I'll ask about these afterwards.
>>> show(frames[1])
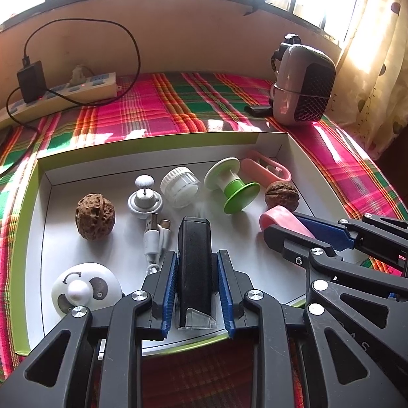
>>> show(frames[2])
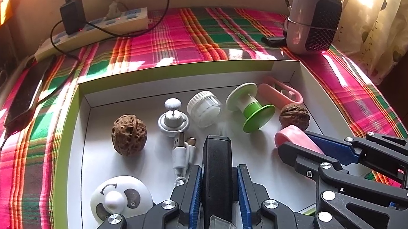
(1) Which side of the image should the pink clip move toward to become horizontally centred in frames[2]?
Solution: Left.
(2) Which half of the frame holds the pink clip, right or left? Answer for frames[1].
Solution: Right.
